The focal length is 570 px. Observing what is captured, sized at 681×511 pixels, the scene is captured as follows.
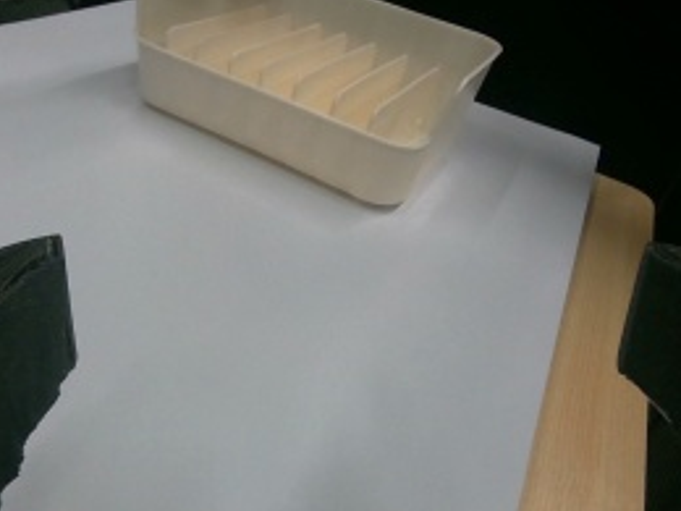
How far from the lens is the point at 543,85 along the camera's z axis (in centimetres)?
69.0

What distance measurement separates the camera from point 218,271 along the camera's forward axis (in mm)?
281

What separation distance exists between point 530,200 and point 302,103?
0.629ft

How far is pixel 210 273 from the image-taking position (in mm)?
278

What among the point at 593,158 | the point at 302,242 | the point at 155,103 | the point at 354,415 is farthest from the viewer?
the point at 593,158

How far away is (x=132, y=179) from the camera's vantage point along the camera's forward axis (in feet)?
1.067

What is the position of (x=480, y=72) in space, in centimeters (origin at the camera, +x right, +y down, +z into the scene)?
(8.6, -11.4, 35.8)

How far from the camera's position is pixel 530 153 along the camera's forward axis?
1.651 ft

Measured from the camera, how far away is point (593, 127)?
67.7cm

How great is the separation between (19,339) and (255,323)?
0.189m

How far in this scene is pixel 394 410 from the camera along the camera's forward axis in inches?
9.51

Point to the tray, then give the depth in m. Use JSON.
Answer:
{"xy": [315, 85], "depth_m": 0.355}

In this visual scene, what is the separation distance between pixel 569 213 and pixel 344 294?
222 millimetres

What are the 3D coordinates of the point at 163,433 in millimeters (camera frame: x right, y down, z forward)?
(-65, 65, 204)

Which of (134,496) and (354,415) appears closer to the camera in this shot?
(134,496)

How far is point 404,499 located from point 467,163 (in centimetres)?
30.4

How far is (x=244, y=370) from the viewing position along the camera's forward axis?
23.7 cm

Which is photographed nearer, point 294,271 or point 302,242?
point 294,271
